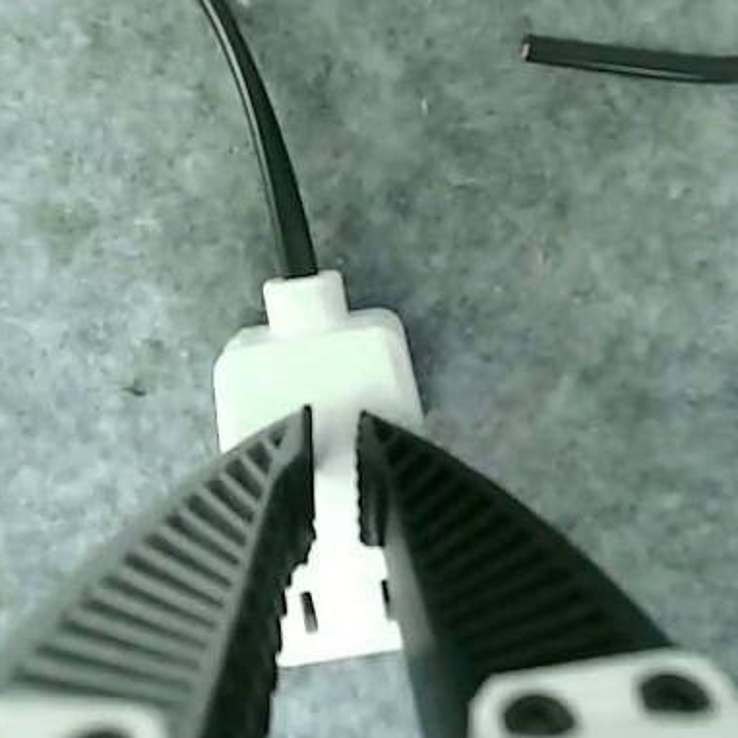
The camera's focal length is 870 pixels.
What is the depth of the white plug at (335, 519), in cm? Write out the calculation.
True span ~ 5.6 cm
Edges: (298, 279), (356, 655)
Span in the image = sqrt((356 - 298)**2 + (655 - 279)**2) = 380 px
Depth = focal length * true span / span in the image = 870 * 5.6 / 380 = 12.8 cm
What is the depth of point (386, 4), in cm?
11.6
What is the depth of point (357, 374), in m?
0.12
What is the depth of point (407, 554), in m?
0.10
